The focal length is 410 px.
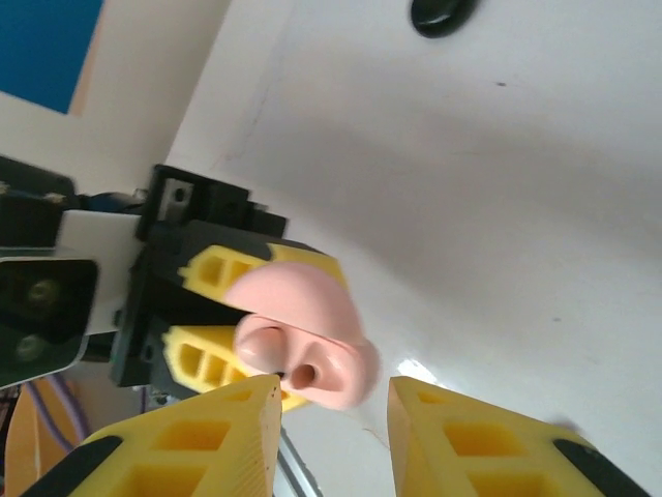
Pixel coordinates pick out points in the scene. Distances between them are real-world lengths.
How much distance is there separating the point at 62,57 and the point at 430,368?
0.60 metres

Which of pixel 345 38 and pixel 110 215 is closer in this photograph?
pixel 110 215

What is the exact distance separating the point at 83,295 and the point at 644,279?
0.761 ft

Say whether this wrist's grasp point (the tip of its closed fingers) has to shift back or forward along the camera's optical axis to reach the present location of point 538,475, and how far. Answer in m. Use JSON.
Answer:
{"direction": "back", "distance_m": 0.038}

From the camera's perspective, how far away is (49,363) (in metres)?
0.14

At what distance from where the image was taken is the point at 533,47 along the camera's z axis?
23.7 cm

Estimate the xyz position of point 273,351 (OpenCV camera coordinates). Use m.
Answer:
(-0.016, 0.031, 0.121)

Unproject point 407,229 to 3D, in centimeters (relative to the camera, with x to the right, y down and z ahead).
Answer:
(5.4, -1.2, 27.7)

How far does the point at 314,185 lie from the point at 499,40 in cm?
17.4

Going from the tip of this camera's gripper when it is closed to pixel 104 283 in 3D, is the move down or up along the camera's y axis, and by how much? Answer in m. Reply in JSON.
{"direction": "up", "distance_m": 0.019}

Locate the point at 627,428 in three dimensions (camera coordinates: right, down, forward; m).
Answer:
(0.131, 0.079, 0.175)

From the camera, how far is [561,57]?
224 mm

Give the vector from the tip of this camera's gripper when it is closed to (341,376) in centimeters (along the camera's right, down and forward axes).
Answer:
(0.2, 0.3, 2.2)

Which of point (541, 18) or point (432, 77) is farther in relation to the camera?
point (432, 77)

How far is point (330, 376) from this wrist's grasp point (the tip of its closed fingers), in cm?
2.3

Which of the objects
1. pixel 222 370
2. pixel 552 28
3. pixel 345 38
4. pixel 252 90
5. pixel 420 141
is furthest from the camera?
pixel 252 90

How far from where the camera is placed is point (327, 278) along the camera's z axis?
0.12 m

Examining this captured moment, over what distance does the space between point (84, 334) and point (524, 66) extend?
0.867ft

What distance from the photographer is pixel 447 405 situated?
2.90 inches

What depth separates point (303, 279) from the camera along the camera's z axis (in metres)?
0.11

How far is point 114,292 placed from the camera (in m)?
0.17

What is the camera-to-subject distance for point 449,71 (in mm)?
276

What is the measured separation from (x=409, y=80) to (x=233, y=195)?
18.3 centimetres

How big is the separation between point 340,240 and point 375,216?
3.8 centimetres

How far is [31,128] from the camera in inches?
21.75

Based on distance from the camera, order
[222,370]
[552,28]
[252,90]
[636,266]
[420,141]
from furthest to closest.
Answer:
[252,90] → [420,141] → [552,28] → [636,266] → [222,370]
